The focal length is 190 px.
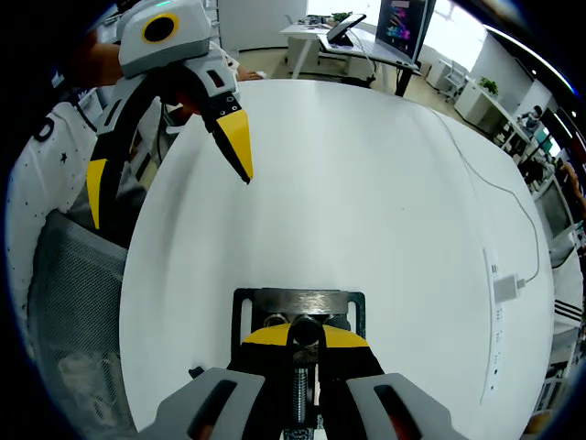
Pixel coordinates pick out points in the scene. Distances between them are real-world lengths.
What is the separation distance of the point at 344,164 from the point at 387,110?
0.245 metres

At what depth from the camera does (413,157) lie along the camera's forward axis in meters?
0.294

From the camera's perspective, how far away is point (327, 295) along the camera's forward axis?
15.7cm

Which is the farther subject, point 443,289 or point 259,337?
point 443,289

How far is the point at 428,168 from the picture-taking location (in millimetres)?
288

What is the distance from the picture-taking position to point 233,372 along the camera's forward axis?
0.053m

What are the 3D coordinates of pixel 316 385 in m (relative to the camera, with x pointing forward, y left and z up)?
(0.136, -0.013, -0.137)

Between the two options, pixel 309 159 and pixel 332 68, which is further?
pixel 332 68

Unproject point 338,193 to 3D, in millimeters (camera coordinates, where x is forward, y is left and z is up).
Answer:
(248, -48, 51)

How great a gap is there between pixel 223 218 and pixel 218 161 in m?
0.101

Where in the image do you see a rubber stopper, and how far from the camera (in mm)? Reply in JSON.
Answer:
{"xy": [305, 328], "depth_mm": 114}

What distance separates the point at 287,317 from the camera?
0.146 metres

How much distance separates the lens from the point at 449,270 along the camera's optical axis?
0.214 m

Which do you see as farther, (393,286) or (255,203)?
(255,203)

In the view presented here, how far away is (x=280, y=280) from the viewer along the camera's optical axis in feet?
0.656

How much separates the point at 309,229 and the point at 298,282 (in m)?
0.063

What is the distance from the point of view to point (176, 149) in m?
0.271

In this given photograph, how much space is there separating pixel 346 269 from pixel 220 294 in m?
0.141
